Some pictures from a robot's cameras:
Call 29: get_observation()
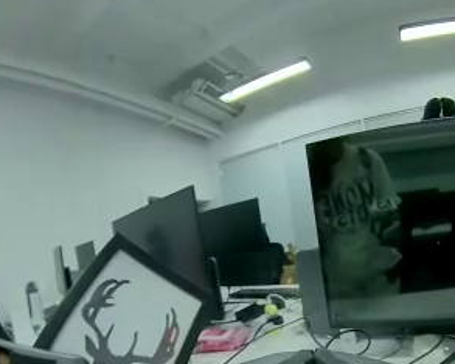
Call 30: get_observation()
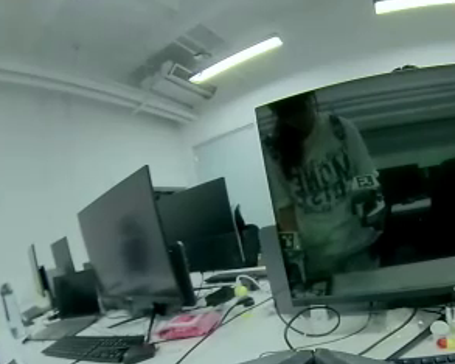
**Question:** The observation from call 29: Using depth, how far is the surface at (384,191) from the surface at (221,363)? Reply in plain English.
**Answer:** 55 centimetres or so.

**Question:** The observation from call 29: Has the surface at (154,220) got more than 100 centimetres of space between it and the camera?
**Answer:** No

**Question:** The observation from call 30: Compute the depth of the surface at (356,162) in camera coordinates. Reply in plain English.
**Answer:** I'd estimate 32 centimetres.

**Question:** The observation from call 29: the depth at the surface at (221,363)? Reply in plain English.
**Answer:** The depth is 49 centimetres.

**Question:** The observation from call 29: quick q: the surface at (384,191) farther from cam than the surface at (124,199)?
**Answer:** No

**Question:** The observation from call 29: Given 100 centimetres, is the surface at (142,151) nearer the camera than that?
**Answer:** No

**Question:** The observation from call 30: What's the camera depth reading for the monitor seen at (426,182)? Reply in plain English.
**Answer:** Approximately 26 centimetres.

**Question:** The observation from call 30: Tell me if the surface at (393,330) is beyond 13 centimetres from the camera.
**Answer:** Yes

